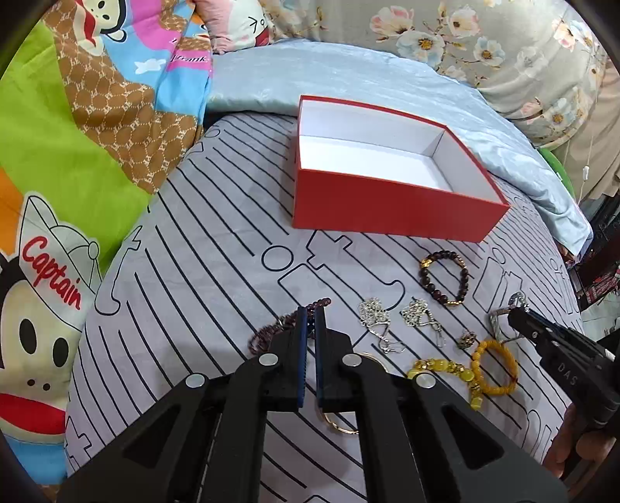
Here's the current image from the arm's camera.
Prompt: distance camera the spot at pixel 238,191
Response: ~232 millimetres

Prompt: whether the spot at pixel 455,246 is farther from the viewer than the spot at pixel 452,82
Response: No

Prompt: Which is closer to where the photo was taken from, the spot at pixel 175,211 or the spot at pixel 218,283?
Response: The spot at pixel 218,283

Prompt: what is distance between the spot at pixel 329,352 and the spot at pixel 175,211
Response: ~201 millimetres

Prompt: Estimate the camera's range to the spot at pixel 329,352.
Response: ~84 millimetres

